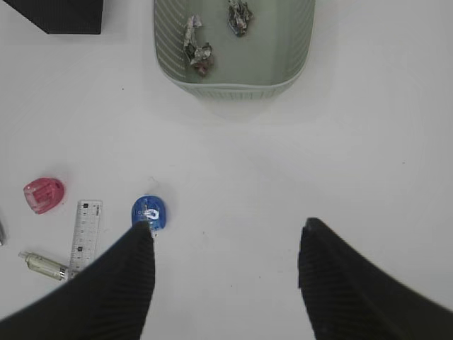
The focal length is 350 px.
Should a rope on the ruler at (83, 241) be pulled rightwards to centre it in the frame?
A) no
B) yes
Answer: B
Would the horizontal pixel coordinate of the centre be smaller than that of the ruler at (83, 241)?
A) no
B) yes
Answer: A
